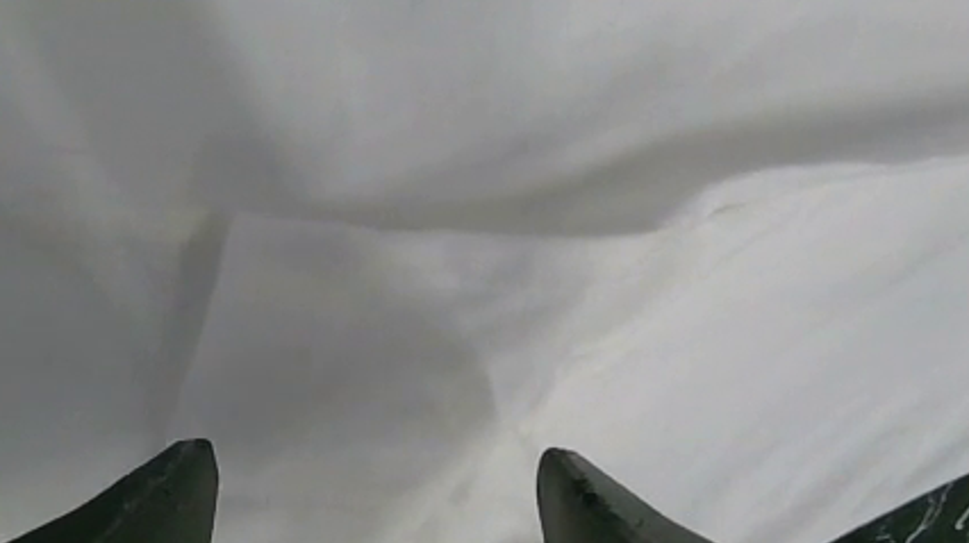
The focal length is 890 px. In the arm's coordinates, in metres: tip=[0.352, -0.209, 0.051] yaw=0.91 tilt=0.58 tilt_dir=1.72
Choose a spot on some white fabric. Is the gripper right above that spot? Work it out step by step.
White fabric: pixel (396, 148)
Going straight down, the gripper lands at: (327, 407)
Error right in the image ~ 0.015 m
Error up in the image ~ 0.048 m
Image right, in the arm's axes = (cos(yaw), sin(yaw)) = (cos(0.91), sin(0.91)) = (0.614, 0.790)
Image up, in the arm's axes = (-sin(yaw), cos(yaw)) = (-0.790, 0.614)
Move = error right * image right + error up * image up = 0.015 * (0.614, 0.790) + 0.048 * (-0.790, 0.614) = (-0.029, 0.041) m
New position = tip + move = (0.352, -0.209) + (-0.029, 0.041) = (0.323, -0.168) m
Distance to move = sqrt((-0.029)**2 + 0.041**2) = 0.050 m
Lined up (within 0.02 m)? 0.050 >= 0.02, so no
